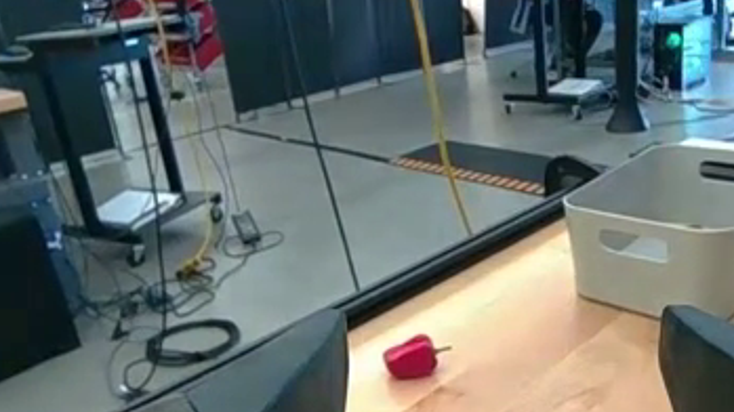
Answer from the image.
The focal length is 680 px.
Tell me how much farther the gripper must advance to line up with the white basket at pixel (680, 255). In m, please. Tell me briefly.
Roughly 0.355 m ahead of the tips.
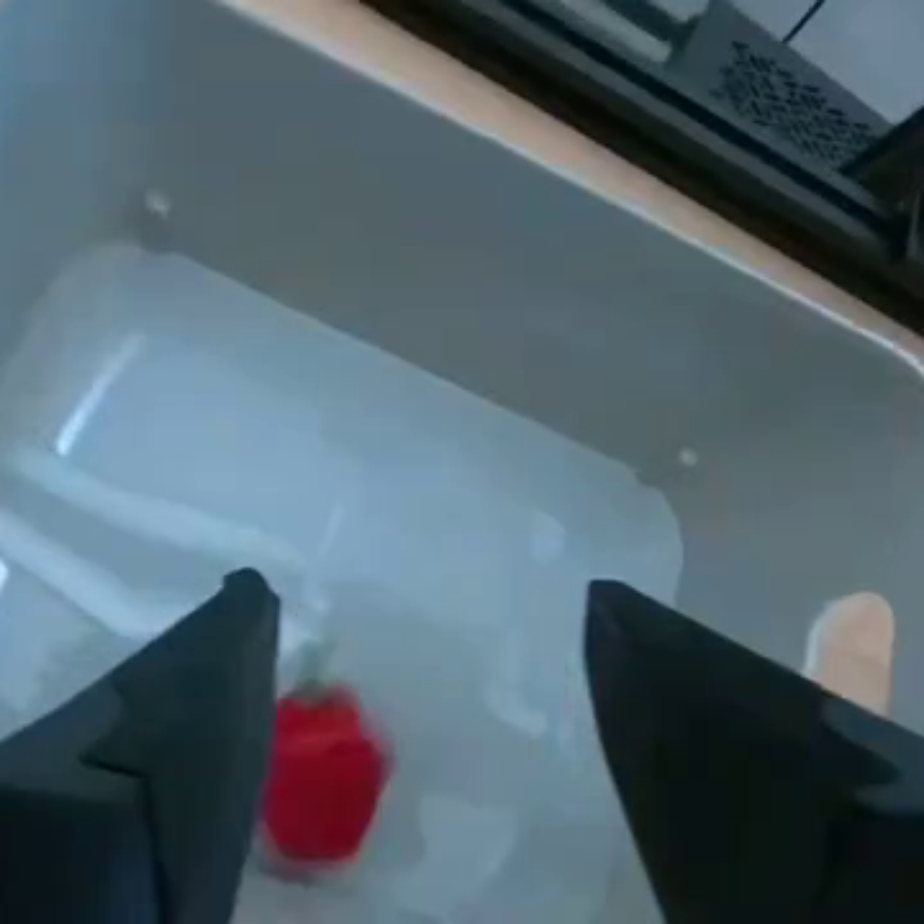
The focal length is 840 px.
Tell me how much farther the gripper must advance to line up with the red pepper at pixel (327, 766). In m, please. Tell me briefly.
Roughly 0.045 m ahead of the tips.
